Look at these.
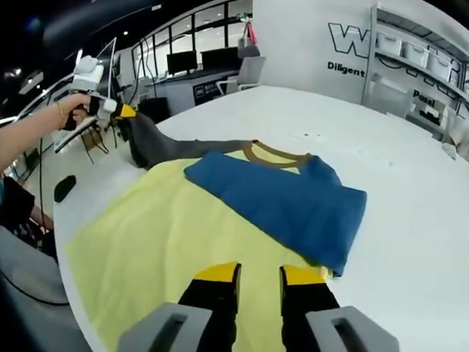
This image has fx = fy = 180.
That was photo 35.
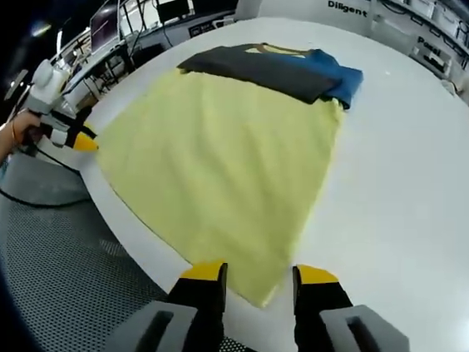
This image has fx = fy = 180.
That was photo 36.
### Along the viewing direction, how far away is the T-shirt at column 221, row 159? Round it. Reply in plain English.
The T-shirt at column 221, row 159 sits about 17 centimetres away.

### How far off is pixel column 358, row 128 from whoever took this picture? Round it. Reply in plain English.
Estimated at 17 centimetres.

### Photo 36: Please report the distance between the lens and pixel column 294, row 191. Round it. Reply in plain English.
Roughly 14 centimetres.

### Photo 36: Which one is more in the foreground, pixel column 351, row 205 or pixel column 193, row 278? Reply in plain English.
Pixel column 193, row 278 is in front.

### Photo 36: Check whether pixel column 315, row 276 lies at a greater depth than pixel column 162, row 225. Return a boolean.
False

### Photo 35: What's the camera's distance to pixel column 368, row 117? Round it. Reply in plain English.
About 54 centimetres.

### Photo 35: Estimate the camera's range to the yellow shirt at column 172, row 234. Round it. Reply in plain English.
21 centimetres, roughly.

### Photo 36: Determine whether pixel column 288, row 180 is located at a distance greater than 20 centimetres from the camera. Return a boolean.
False

